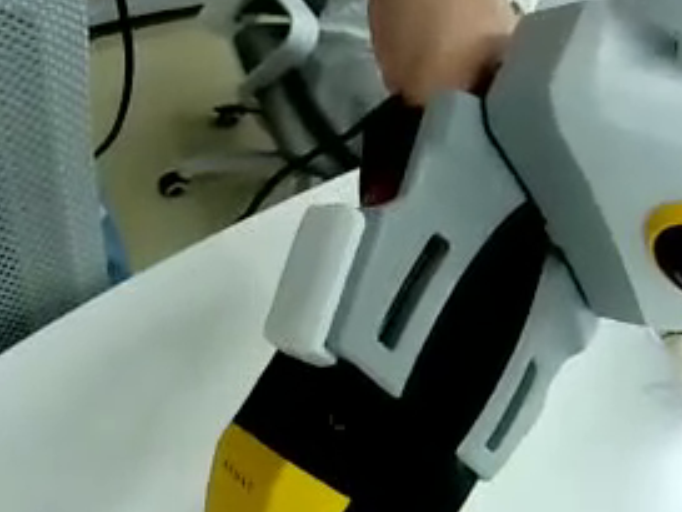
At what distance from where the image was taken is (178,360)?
24.1 cm

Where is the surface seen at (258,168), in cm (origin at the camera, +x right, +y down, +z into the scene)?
(-20.0, -22.5, 132.7)

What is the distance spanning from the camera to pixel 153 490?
0.662 feet

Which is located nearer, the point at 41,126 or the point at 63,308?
the point at 41,126

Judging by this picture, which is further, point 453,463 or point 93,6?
point 93,6

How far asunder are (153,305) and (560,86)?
0.21 m

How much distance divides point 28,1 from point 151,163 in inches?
46.51

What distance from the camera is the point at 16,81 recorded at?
0.17m

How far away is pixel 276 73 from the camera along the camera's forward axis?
2.753ft

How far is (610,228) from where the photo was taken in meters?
0.11

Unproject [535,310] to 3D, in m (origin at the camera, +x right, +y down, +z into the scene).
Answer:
(0.052, 0.012, 0.135)

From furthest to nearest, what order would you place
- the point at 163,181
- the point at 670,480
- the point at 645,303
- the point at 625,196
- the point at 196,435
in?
the point at 163,181
the point at 670,480
the point at 196,435
the point at 645,303
the point at 625,196

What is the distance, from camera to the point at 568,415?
37.9cm

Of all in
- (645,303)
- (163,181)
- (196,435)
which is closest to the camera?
(645,303)

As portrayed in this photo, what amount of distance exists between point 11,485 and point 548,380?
206 mm

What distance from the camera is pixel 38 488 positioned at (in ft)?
0.58

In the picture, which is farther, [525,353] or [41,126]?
[41,126]

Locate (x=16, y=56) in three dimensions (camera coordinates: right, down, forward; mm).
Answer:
(-113, -83, 161)

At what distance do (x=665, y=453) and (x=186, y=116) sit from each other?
1.35 meters

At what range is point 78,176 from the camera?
21.0cm

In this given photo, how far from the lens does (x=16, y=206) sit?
0.20 meters

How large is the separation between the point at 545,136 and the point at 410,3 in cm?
6.9

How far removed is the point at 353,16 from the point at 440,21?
2.814 ft
